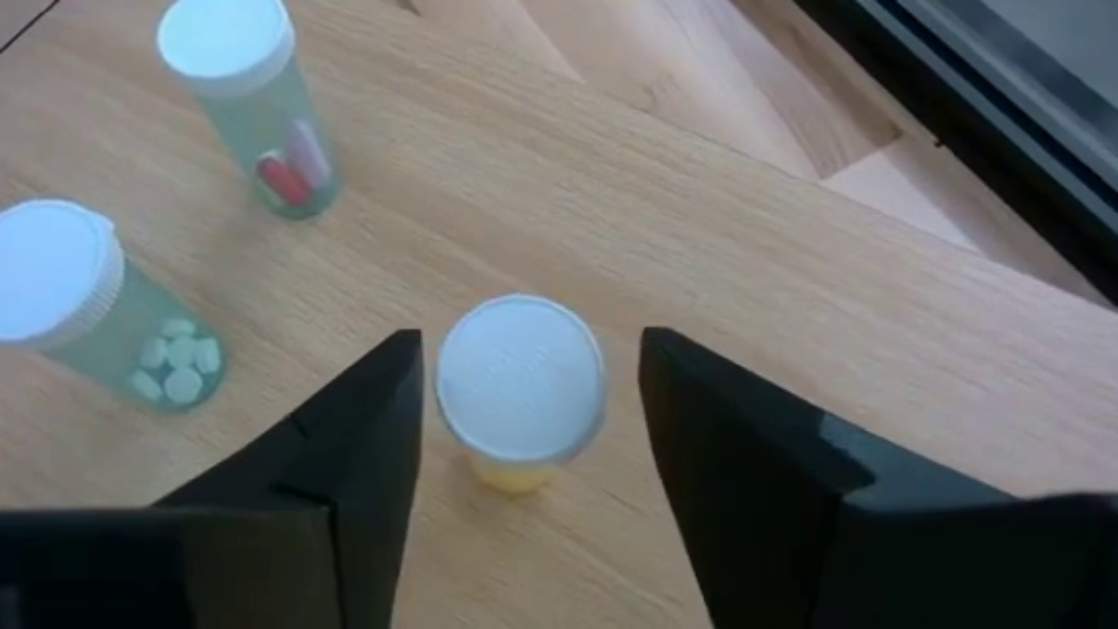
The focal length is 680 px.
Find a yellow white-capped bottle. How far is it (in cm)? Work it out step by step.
Pixel: (521, 390)
Endpoints: (475, 309), (569, 458)
Size in pixels = √((569 − 475)² + (458 − 309)²) = 176 px
True size ≈ 2.6 cm
Depth = focal length × true size ÷ size in pixels = 680 × 2.6 ÷ 176 = 10.0 cm
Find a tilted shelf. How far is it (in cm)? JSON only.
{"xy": [696, 211], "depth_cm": 18.2}
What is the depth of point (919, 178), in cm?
23.5
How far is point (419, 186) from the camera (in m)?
0.188
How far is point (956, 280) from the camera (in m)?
0.171
